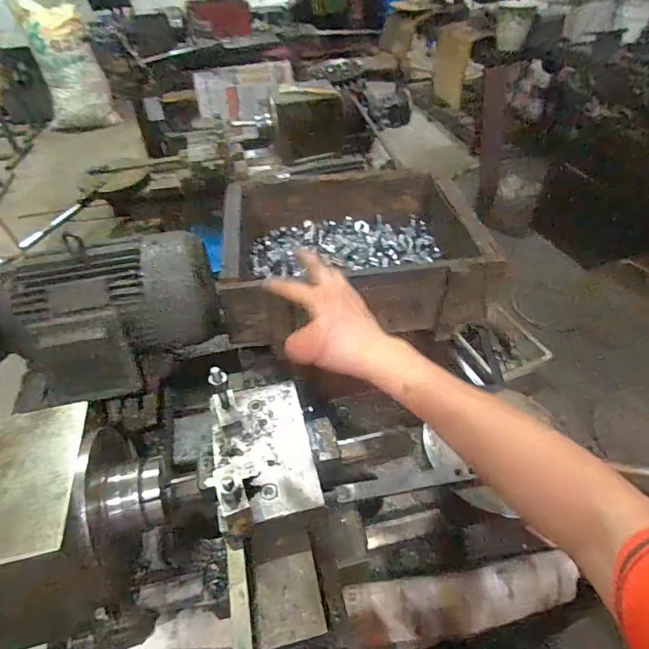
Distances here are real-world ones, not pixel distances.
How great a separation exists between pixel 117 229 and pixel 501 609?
4.249ft

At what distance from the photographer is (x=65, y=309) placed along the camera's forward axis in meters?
0.659

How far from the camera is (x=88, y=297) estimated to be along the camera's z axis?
676mm

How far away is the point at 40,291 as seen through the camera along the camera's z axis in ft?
2.163

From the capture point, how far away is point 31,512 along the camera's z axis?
0.392 meters

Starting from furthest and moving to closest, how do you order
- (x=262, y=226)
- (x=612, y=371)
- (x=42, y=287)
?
(x=612, y=371), (x=262, y=226), (x=42, y=287)

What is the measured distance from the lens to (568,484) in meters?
0.326

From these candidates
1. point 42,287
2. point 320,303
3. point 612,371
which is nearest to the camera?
point 320,303

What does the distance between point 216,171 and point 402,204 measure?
1.766 feet

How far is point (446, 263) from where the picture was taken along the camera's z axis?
62.3 cm

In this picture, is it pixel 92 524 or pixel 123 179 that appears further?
pixel 123 179

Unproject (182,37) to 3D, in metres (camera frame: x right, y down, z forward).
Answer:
(-0.755, -1.521, 2.379)

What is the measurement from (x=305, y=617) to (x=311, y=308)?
0.309m

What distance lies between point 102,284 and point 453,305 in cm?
53.8

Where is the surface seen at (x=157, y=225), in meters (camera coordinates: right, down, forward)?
(-0.503, -0.297, 1.348)

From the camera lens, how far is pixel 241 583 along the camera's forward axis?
0.453m

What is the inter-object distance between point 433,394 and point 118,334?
486 mm

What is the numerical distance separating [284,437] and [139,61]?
2631 millimetres

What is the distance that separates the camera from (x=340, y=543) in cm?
51.5

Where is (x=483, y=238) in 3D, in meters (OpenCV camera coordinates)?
(0.232, -0.125, 0.654)

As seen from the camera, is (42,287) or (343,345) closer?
(343,345)

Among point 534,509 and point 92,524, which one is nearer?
point 534,509

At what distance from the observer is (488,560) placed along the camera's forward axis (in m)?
0.585
